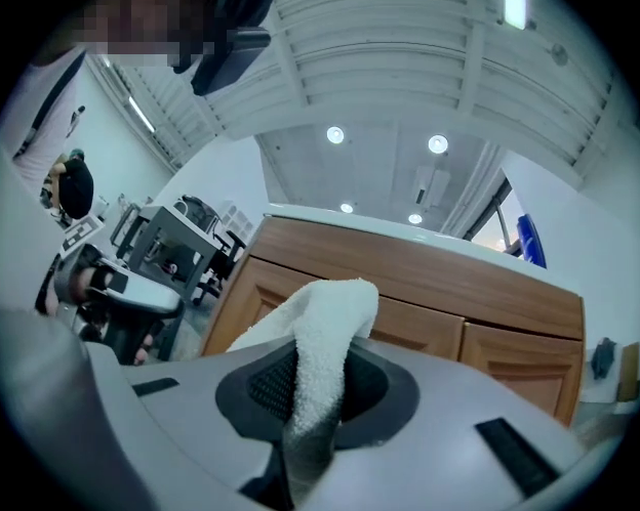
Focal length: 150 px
**Question:** From this vantage point, how far off is the point at x=297, y=171? Give it in m. No need to be exact. Leave out the unit.
**Answer:** 6.7

**Question:** From this vantage point, how far off is the point at x=305, y=223? Give it in m. No need to be exact. Leave out the unit.
**Answer:** 0.2

**Question:** From this vantage point, how far off is the point at x=306, y=264? Give it in m. No need to be exact. Leave out the unit.
**Answer:** 0.2

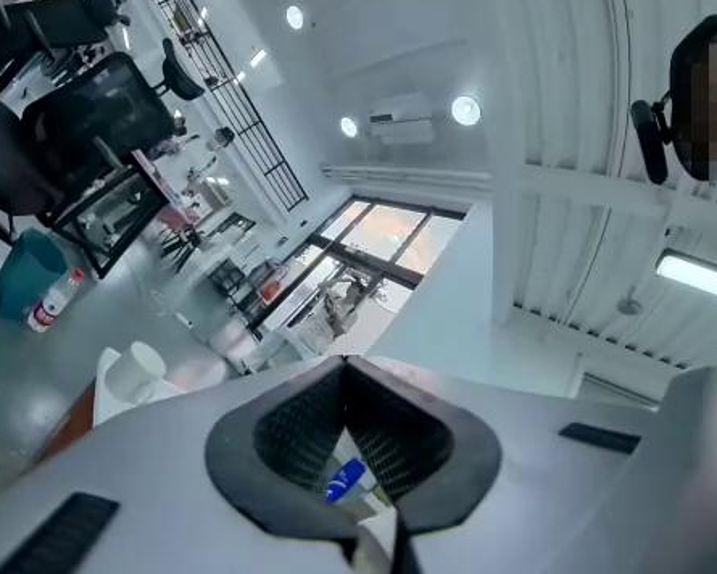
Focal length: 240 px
**Question:** From this vantage point, how far off is the point at x=266, y=97? Give it in m. No need to be exact. Leave out the unit.
**Answer:** 5.0

**Question:** From this vantage point, how far off is the point at x=347, y=21? Give it in m. No need to be exact. Leave out the unit.
**Answer:** 3.5

**Question:** From this vantage point, how far off is the point at x=345, y=202? Give it in m. No need to be exact. Leave out the unit.
**Answer:** 6.8

